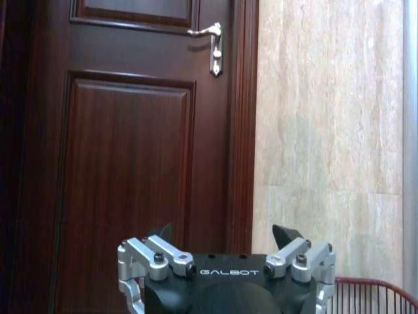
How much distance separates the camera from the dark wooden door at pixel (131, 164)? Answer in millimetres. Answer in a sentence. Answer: In this image, the depth of the dark wooden door at pixel (131, 164) is roughly 710 millimetres.
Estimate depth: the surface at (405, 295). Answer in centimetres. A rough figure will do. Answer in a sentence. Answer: From the lens, the surface at (405, 295) is about 57 centimetres away.
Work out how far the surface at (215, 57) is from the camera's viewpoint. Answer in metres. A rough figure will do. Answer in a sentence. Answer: The z-distance from the camera to the surface at (215, 57) is 0.74 metres.
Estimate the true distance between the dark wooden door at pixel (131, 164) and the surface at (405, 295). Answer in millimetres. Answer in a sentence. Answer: The surface at (405, 295) lies at a distance from the dark wooden door at pixel (131, 164) of about 852 millimetres.
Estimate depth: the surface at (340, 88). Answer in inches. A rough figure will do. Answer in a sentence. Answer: The distance from the camera to the surface at (340, 88) is 27 inches.
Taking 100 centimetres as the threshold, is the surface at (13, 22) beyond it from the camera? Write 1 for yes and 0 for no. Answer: 0
